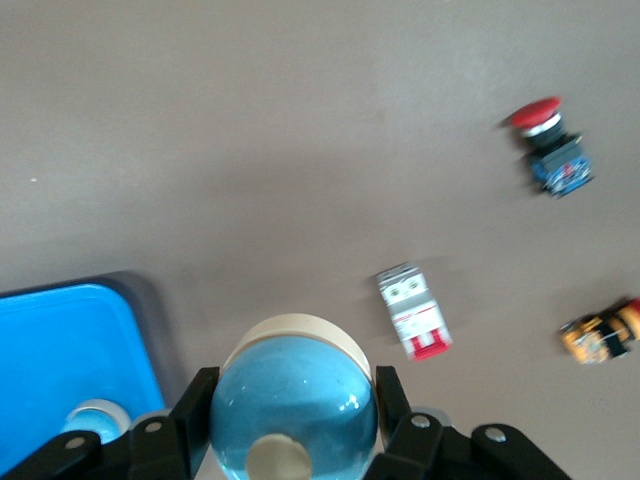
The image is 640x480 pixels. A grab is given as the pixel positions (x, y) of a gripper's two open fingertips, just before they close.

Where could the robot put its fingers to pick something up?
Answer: [[515, 164], [578, 127]]

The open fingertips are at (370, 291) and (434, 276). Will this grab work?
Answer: Yes

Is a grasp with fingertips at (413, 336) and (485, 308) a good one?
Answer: No

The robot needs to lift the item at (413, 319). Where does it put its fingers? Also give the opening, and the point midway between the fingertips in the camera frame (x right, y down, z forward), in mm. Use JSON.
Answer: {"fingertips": [[381, 321], [443, 297]], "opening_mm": 58, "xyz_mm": [80, 61, 346]}

